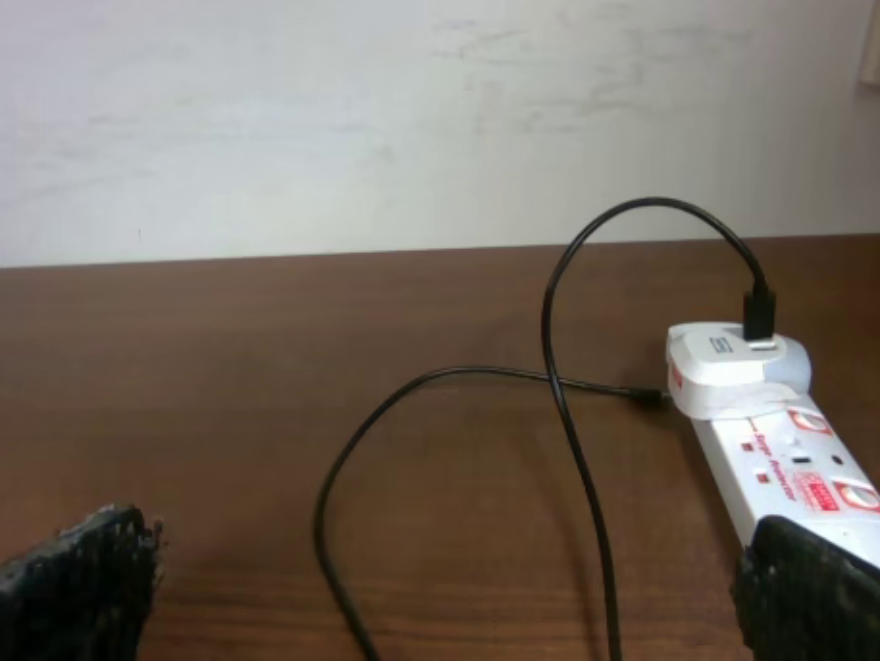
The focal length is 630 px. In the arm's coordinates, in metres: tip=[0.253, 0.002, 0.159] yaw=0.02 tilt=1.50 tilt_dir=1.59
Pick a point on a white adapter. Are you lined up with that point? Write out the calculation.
White adapter: at (786, 469)
Going straight down, the gripper lands: below the picture
Error right in the picture ~ 0.150 m
Error up in the picture ~ 0.163 m
Picture right, in the arm's axes = (cos(yaw), sin(yaw)) = (cos(0.02), sin(0.02)) = (1.000, 0.020)
Picture up, in the arm's axes = (-sin(yaw), cos(yaw)) = (-0.020, 1.000)
Move = error right * picture right + error up * picture up = 0.150 * (1.000, 0.020) + 0.163 * (-0.020, 1.000) = (0.147, 0.166) m
Target = tip + move = (0.253, 0.002) + (0.147, 0.166) = (0.400, 0.168) m
Distance to move = sqrt(0.147**2 + 0.166**2) = 0.222 m
Lined up (within 0.02 m)? 0.222 >= 0.02, so no
